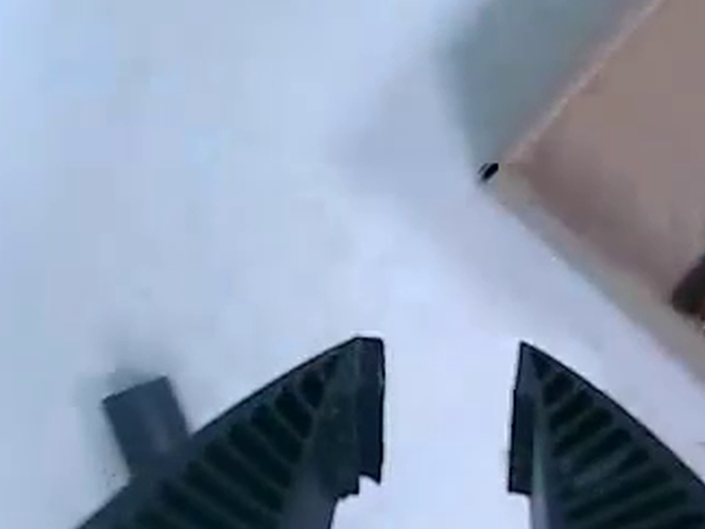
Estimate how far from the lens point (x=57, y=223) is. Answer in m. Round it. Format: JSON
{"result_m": 0.26}
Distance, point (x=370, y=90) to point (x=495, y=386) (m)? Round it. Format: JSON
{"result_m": 0.08}
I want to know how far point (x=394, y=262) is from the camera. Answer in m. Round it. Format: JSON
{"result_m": 0.25}
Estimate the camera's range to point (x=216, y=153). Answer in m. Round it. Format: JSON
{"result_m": 0.25}
